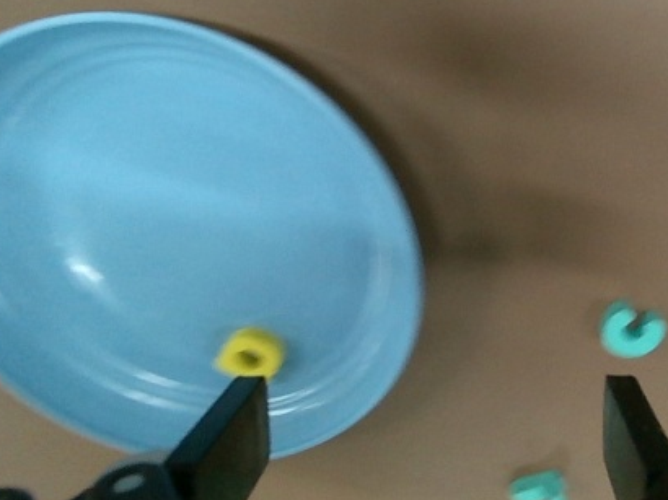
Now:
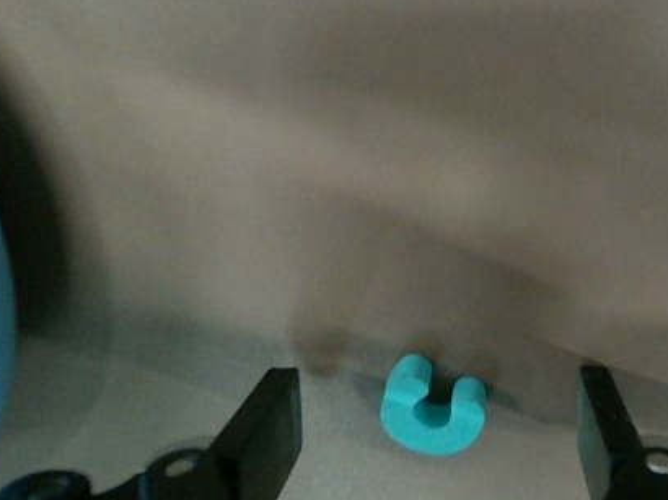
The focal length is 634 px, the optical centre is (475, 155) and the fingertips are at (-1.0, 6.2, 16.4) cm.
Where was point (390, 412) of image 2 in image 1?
[606, 334]
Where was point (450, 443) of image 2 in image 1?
[646, 347]
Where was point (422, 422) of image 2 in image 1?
[627, 338]
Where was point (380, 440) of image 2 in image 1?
[593, 358]
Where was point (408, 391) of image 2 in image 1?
[619, 319]
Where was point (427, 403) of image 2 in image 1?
[631, 325]
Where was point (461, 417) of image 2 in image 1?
[653, 330]
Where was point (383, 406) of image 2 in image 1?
[602, 331]
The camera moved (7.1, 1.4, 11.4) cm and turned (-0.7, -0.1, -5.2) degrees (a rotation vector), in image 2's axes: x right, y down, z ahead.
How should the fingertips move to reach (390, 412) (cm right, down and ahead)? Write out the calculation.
Same point in image 1: (606, 334)
Lens distortion: small
Without the rotation = (606, 334) rotated by (0.7, 0.1, 5.2) degrees = (590, 337)
Parallax in x = 590 - 390 = 200 px
Pixels from centre = 590 - 475 = 115 px
Depth = (focal length * move right - pixels from centre * move ahead) / parallax = (634 * 7.1 - 115 * 11.4) / 200 = (4501.4 - 1311) / 200 = 3190.4 / 200 = 16.0 cm
Right of the camera = (x - centre x) * depth / focal length = (390 - 475) * 16.0 / 634 = -2.1 cm
Down from the camera = (y - centre y) * depth / focal length = (412 - 155) * 16.0 / 634 = 6.5 cm
From the fingertips = (right, down, depth) - fingertips = (-2.1, 6.5, 16.0) - (-1.0, 6.2, 16.4) = (-1.1, 0.3, -0.4) cm
Between the fingers? yes
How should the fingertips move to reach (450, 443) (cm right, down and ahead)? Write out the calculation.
Same point in image 1: (646, 347)
Lens distortion: small
Without the rotation = (646, 347) rotated by (0.7, 0.1, 5.2) degrees = (629, 353)
Parallax in x = 629 - 450 = 179 px
Pixels from centre = 629 - 475 = 154 px
Depth = (focal length * move right - pixels from centre * move ahead) / parallax = (634 * 7.1 - 154 * 11.4) / 179 = (4501.4 - 1755.6) / 179 = 2745.8 / 179 = 15.3 cm
Right of the camera = (x - centre x) * depth / focal length = (450 - 475) * 15.3 / 634 = -0.6 cm
Down from the camera = (y - centre y) * depth / focal length = (443 - 155) * 15.3 / 634 = 7.0 cm
From the fingertips = (right, down, depth) - fingertips = (-0.6, 7.0, 15.3) - (-1.0, 6.2, 16.4) = (0.4, 0.8, -1.1) cm
Between the fingers? yes
